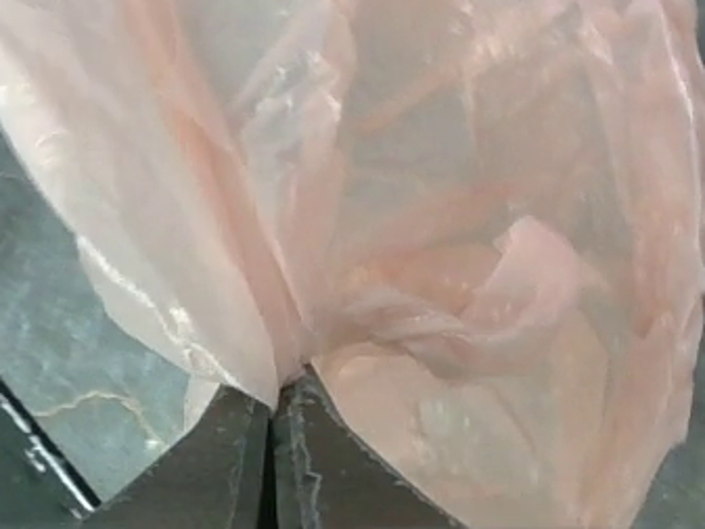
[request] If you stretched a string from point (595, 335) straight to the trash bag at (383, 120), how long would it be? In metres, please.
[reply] 0.067 m
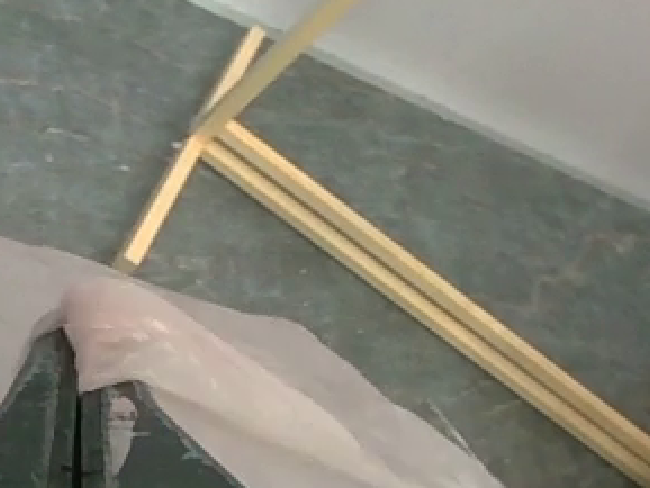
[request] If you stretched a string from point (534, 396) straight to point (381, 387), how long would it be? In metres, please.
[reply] 0.147 m
